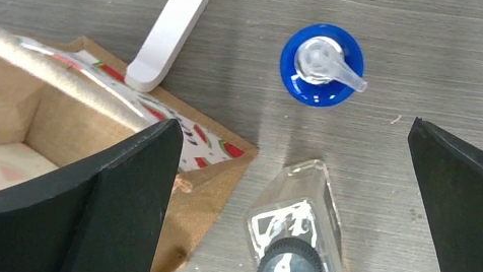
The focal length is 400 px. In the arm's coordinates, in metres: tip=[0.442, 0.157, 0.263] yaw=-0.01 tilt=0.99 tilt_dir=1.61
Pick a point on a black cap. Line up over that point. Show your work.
Black cap: pixel (290, 264)
Going straight down, the gripper lands at: (318, 128)
Gap right in the image ≈ -0.008 m
Gap up in the image ≈ -0.072 m
Image right, in the arm's axes = (cos(yaw), sin(yaw)) = (cos(-0.01), sin(-0.01)) = (1.000, -0.010)
Image up, in the arm's axes = (-sin(yaw), cos(yaw)) = (0.010, 1.000)
Move = gap right × image right + gap up × image up = -0.008 × (1.000, -0.010) + (-0.072) × (0.010, 1.000) = (-0.009, -0.072) m
Goal = tip + move = (0.442, 0.157) + (-0.009, -0.072) = (0.433, 0.085) m
Distance to move = √((-0.009)² + (-0.072)²) = 0.073 m
Already lined up (within 0.02 m)? 0.073 ≥ 0.02, so no
